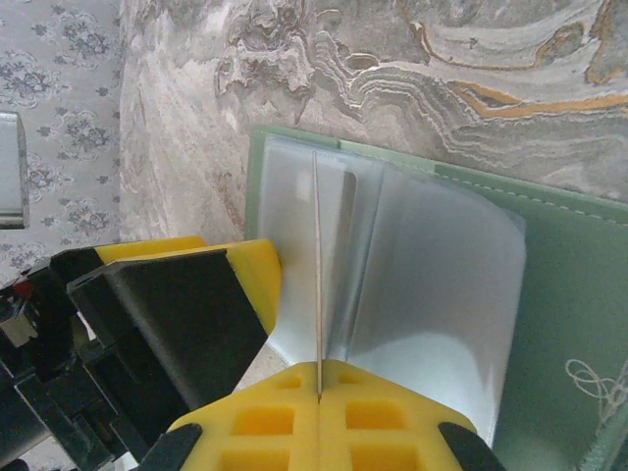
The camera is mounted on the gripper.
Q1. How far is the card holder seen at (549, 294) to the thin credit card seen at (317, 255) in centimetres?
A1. About 7.5 cm.

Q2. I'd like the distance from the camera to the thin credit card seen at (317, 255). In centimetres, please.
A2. About 14.0 cm.

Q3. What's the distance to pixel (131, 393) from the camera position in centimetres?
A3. About 11.8 cm.

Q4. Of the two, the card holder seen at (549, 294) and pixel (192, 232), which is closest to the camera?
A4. The card holder seen at (549, 294).

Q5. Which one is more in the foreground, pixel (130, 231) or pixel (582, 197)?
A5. Pixel (582, 197).

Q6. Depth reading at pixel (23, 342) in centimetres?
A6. About 12.2 cm.

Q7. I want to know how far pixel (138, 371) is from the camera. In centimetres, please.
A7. About 11.8 cm.

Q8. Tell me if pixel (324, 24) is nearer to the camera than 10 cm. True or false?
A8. False.

